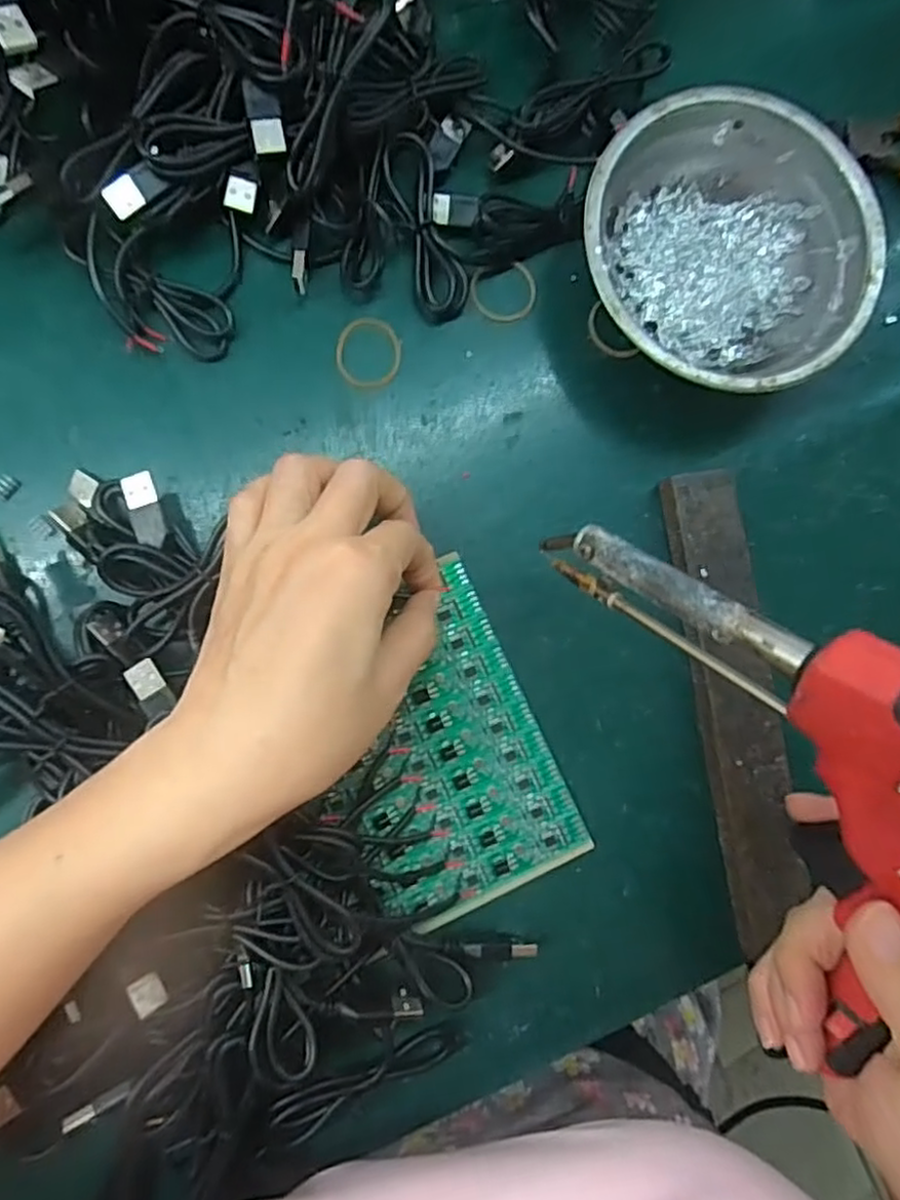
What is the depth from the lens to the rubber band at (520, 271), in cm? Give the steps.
Opposite edges: (469, 293), (537, 293)
Actual size across the view ~ 3.1 cm
Size in pixels = 537 - 469 = 68 px
Focal length ~ 710 px
Distance = focal length * actual size / size in pixels = 710 * 3.1 / 68 = 32.4 cm
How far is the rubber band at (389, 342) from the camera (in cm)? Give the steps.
Opposite edges: (368, 317), (368, 390)
Actual size across the view ~ 3.3 cm
Size in pixels = 390 - 317 = 73 px
Distance = focal length * actual size / size in pixels = 710 * 3.3 / 73 = 32.1 cm
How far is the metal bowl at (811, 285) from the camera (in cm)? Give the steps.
Opposite edges: (737, 86), (737, 394)
Actual size across the view ~ 13.6 cm
Size in pixels = 394 - 86 = 308 px
Distance = focal length * actual size / size in pixels = 710 * 13.6 / 308 = 31.4 cm
